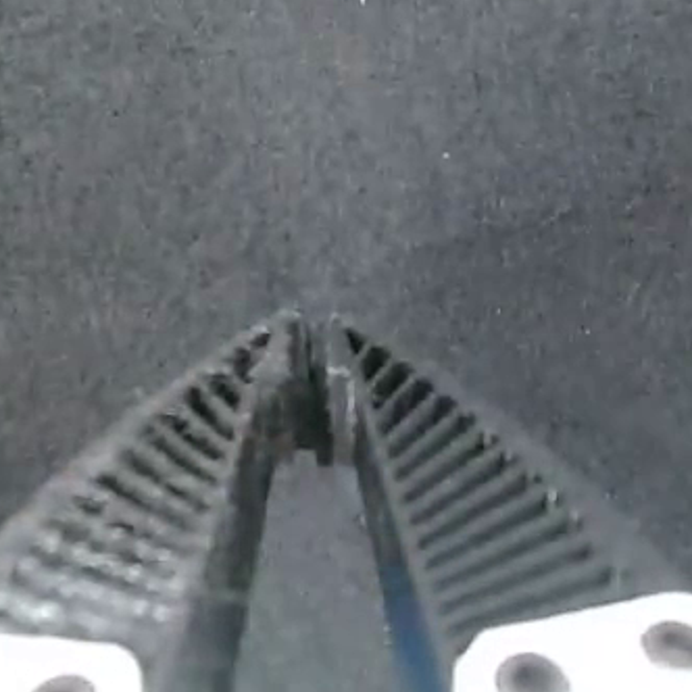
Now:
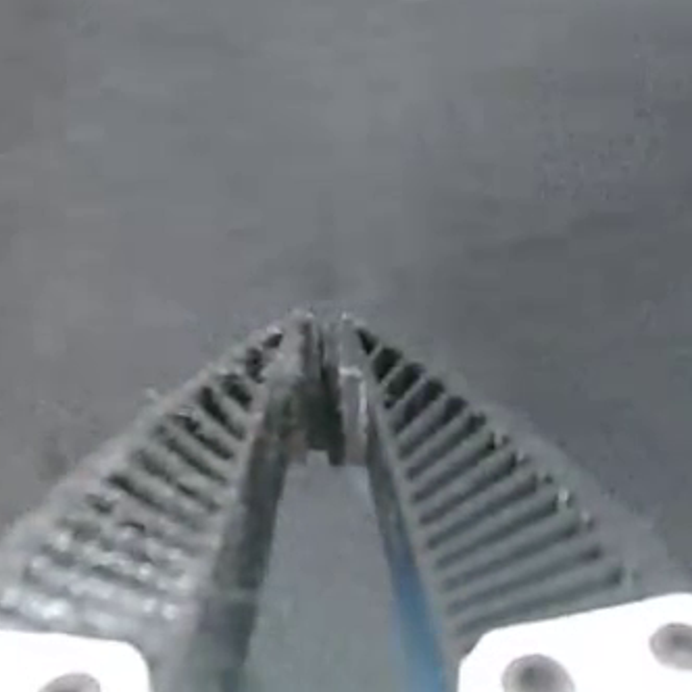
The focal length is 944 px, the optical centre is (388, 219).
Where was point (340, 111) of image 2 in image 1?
[310, 106]
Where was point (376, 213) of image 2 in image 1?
[350, 213]
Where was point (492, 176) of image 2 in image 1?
[472, 170]
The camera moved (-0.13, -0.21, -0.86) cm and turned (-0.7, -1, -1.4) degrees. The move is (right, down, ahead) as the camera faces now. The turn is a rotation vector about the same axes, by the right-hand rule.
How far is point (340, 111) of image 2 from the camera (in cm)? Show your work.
Same point in image 1: (310, 106)
Lens distortion: small
Corrected for the turn = (310, 106) rotated by (0.7, 1, 1.4) degrees = (329, 93)
Shift in y = 93 - 111 = -18 px
Pixels from centre = 93 - 219 = -126 px
Depth = (focal length × move down - pixels from centre × move ahead) / shift = (944 × (-0.21) - (-126) × (-0.86)) / (-18) = (-198.24 - 108.36) / (-18) = -306.6 / (-18) = 17.0 cm
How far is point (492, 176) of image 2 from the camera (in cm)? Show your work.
Same point in image 1: (472, 170)
Lens distortion: small
Corrected for the turn = (472, 170) rotated by (0.7, 1, 1.4) degrees = (490, 161)
Shift in y = 161 - 176 = -15 px
Pixels from centre = 161 - 219 = -58 px
Depth = (focal length × move down - pixels from centre × move ahead) / shift = (944 × (-0.21) - (-58) × (-0.86)) / (-15) = (-198.24 - 49.88) / (-15) = -248.12 / (-15) = 16.5 cm
